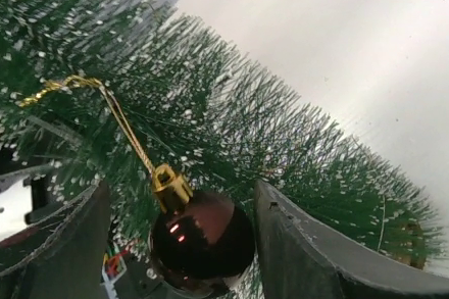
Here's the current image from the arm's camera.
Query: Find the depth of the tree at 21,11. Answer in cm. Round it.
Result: around 14 cm
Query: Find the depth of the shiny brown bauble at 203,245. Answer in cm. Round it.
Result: around 13 cm
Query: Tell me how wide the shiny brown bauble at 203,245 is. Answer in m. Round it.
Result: around 0.04 m
